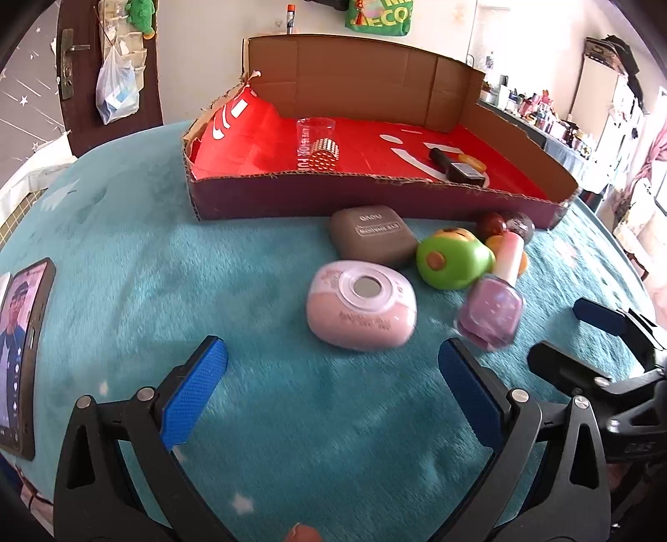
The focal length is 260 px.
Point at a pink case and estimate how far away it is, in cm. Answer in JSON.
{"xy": [346, 319], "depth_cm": 10.6}
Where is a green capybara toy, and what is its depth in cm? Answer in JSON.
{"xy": [452, 258], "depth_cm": 12.4}
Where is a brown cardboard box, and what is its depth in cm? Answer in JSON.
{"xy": [311, 74], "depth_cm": 29.6}
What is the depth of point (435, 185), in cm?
15.4
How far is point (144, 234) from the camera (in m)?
0.156
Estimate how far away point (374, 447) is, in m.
0.086
